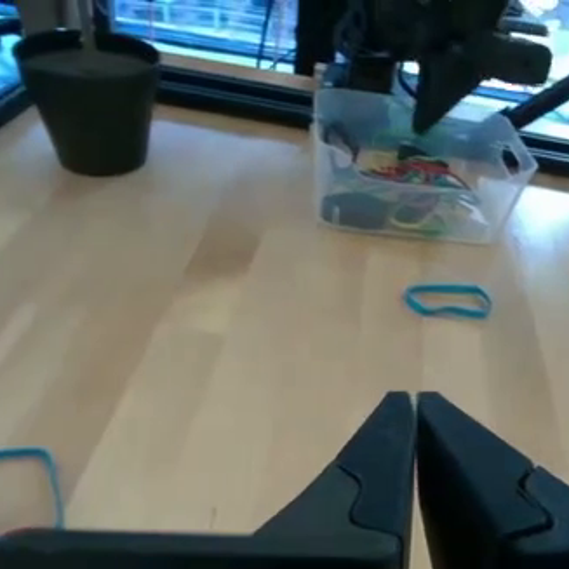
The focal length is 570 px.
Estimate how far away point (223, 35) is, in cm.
284.2
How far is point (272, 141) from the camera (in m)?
0.636
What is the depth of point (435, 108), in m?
0.504
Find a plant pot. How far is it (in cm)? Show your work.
Pixel: (87, 86)
Opposite edges: (87, 51), (87, 174)
Apparent span = 174 - 51 = 123 px
True span ~ 10.8 cm
Depth = focal length * true span / apparent span = 570 * 10.8 / 123 = 50.0 cm
